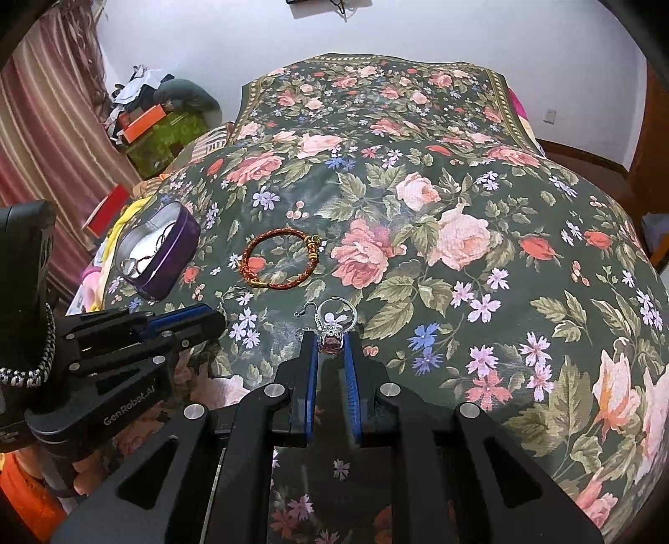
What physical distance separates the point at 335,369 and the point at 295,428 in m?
0.070

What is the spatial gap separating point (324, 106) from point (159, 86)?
4.359ft

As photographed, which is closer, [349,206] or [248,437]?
[248,437]

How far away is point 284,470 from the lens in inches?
4.07

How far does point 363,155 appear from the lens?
0.213 metres

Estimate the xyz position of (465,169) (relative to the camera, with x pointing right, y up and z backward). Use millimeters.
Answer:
(119, 92, -185)

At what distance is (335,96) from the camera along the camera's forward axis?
537mm

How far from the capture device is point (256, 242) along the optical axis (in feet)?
0.695

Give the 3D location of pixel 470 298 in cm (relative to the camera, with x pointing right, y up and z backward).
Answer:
(6.8, -1.0, -10.8)

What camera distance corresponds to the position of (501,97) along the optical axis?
1.437ft

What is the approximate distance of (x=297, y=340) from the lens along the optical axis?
0.522 feet

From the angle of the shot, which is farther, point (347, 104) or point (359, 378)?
point (347, 104)

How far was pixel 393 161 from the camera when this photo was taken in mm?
201

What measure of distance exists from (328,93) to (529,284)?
0.665m

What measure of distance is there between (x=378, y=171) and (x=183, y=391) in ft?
0.747

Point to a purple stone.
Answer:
(333, 341)

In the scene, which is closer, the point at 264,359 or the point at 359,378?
the point at 359,378

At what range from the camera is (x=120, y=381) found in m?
0.086
